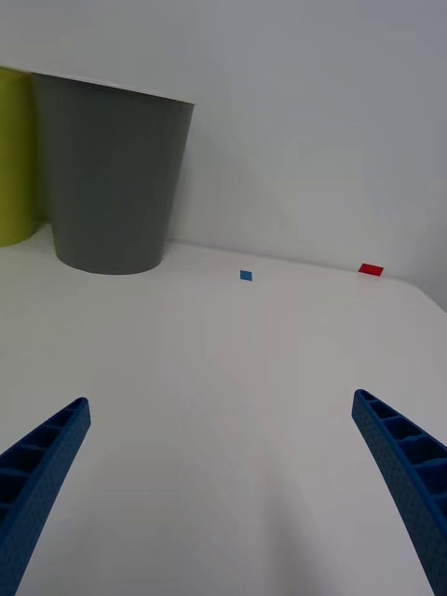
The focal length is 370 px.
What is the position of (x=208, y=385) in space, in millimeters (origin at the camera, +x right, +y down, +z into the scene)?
(-10, 76, 333)

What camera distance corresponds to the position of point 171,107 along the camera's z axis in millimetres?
420

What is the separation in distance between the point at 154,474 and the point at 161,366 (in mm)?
116

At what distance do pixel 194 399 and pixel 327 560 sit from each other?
0.149 meters

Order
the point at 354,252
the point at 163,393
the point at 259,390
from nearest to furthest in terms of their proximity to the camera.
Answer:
the point at 163,393 → the point at 259,390 → the point at 354,252

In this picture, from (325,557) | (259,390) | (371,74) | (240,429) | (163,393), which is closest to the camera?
(325,557)

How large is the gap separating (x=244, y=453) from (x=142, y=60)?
550 mm

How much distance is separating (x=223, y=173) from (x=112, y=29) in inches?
10.00

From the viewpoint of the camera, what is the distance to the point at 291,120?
0.568m

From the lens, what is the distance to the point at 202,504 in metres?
0.229

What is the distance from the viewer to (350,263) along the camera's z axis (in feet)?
2.257

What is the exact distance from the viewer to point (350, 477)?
0.267 m

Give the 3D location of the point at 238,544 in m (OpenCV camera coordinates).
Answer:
(0.011, 0.142, 0.211)

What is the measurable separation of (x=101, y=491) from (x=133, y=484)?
0.064 ft

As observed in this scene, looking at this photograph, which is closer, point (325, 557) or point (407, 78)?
point (325, 557)

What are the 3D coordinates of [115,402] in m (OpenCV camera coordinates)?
(-0.084, 0.082, 0.294)

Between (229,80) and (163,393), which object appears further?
(229,80)

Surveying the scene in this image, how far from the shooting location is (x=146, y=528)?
21.0 centimetres

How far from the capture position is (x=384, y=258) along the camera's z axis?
26.82 inches

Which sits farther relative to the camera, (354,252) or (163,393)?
(354,252)

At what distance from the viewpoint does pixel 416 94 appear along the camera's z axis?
545 mm

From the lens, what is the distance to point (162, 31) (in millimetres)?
513

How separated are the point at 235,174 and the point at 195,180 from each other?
0.223 ft
